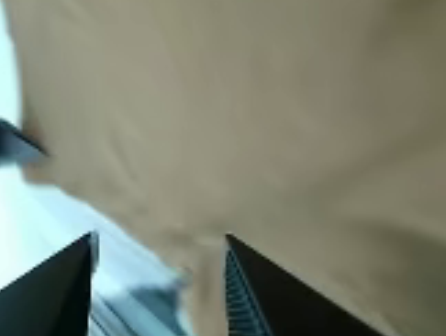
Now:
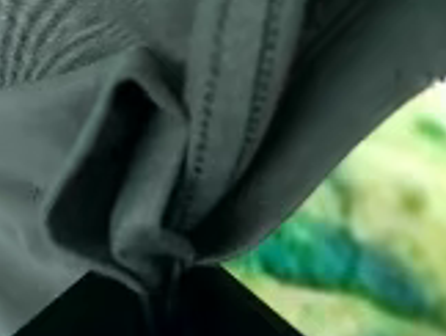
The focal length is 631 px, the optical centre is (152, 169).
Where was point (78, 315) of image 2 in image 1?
on the gripper
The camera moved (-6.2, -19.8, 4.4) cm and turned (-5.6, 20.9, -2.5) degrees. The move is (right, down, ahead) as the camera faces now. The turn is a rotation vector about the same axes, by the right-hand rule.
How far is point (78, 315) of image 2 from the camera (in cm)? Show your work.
Match in image 1: it moves with the camera, so can't triangulate
Depth by eye ≈ 14.0 cm
